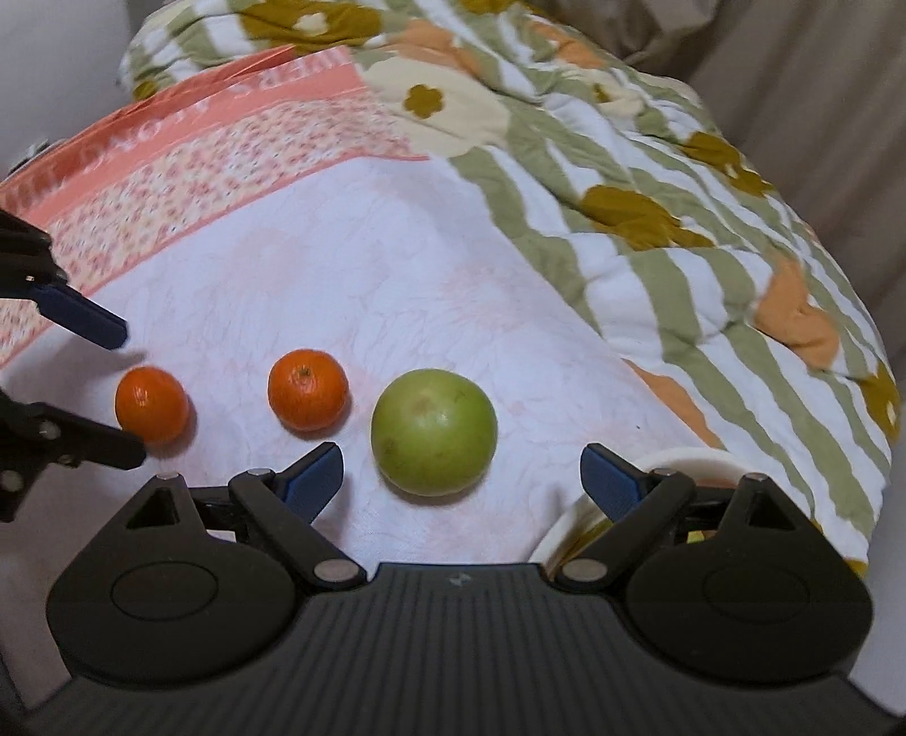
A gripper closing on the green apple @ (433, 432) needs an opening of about 5.0cm.
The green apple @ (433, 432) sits 15.3cm from the camera.
